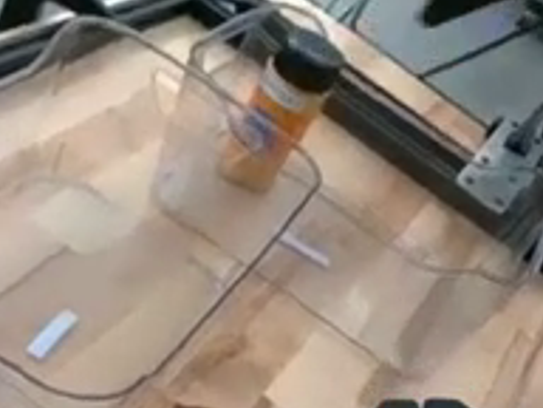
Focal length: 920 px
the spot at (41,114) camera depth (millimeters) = 636
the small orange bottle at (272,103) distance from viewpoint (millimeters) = 635
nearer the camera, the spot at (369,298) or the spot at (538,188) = spot at (369,298)
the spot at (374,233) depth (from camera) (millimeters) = 703
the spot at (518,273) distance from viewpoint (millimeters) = 738
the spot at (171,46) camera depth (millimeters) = 785
